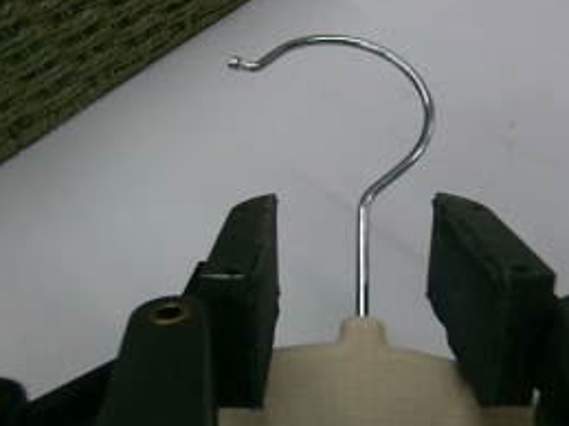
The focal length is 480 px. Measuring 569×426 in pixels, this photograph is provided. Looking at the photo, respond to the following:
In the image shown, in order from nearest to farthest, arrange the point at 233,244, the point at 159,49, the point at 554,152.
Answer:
the point at 233,244 → the point at 554,152 → the point at 159,49

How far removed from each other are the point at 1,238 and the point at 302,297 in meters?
0.140

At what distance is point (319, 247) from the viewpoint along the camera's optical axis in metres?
0.182

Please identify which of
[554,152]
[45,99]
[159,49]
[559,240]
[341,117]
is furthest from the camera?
[159,49]

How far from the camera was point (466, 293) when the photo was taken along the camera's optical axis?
0.267ft

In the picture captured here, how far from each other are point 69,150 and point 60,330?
9.8cm

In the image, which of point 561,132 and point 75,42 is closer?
point 561,132

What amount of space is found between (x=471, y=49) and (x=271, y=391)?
0.206m

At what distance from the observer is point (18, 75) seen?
22.7cm

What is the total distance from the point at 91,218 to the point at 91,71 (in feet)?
0.271

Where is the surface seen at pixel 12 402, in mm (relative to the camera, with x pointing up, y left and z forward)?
(-22, 32, 59)

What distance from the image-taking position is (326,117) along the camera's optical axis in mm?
220

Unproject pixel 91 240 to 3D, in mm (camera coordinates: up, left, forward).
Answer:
(-11, 81, 206)

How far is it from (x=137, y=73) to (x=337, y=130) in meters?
0.125

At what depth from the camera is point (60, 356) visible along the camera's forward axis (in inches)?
7.01

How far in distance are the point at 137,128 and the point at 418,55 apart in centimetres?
14.4

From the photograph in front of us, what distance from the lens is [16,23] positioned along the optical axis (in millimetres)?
214

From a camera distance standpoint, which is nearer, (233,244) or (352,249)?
(233,244)

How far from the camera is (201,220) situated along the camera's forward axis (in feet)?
0.657

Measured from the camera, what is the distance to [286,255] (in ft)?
0.598

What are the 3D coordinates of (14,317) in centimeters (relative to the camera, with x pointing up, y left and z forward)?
(-4.0, 10.4, 19.2)

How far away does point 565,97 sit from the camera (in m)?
0.197

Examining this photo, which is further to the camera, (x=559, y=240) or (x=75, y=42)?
(x=75, y=42)
